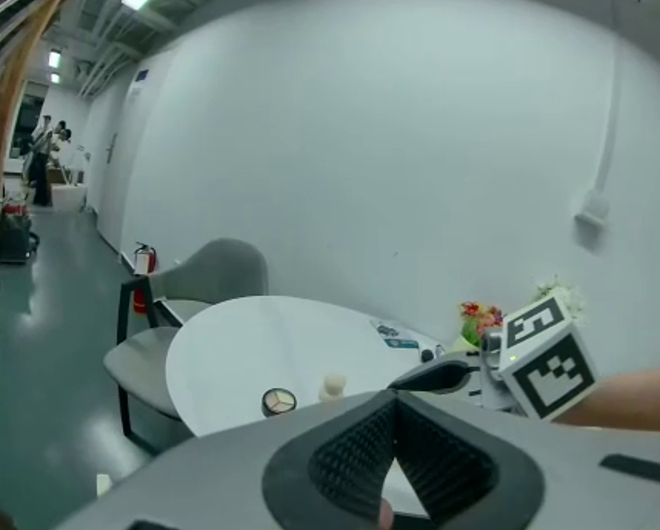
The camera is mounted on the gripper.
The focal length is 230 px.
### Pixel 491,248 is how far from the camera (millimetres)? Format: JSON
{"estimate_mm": 574}

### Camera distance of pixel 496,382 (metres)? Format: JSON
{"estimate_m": 0.148}

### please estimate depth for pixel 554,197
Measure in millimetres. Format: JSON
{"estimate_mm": 467}

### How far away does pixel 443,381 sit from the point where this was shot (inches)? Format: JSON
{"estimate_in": 8.4}

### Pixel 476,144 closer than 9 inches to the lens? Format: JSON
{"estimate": false}

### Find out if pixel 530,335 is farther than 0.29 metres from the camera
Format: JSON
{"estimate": false}

